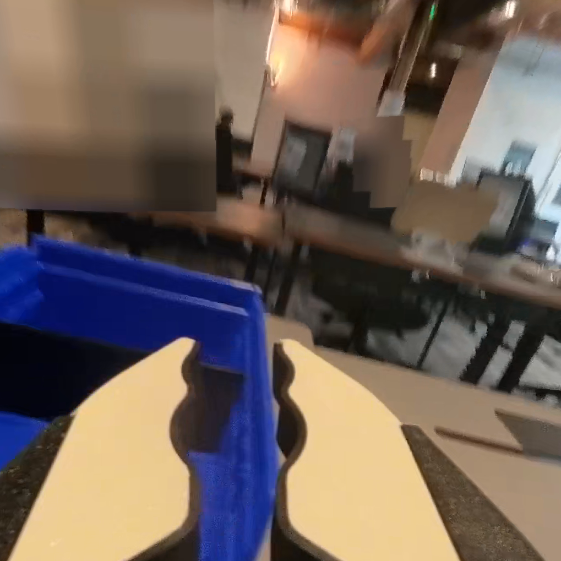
> Say the depth of the spot at [276, 227]. In cm, please.
197.7 cm
> Estimate how far from the lens the spot at [146, 489] is. In cm, please.
6.8 cm
> Length of the straight line joining the spot at [146, 489] and the spot at [43, 472]? In cm, please.
1.9 cm
> Which is further off, the spot at [343, 538] or the spot at [505, 247]?
The spot at [505, 247]
> Farther one, the spot at [68, 266] or the spot at [43, 472]?
The spot at [68, 266]
> More than 11 cm between the camera and the spot at [40, 541]?
Nope
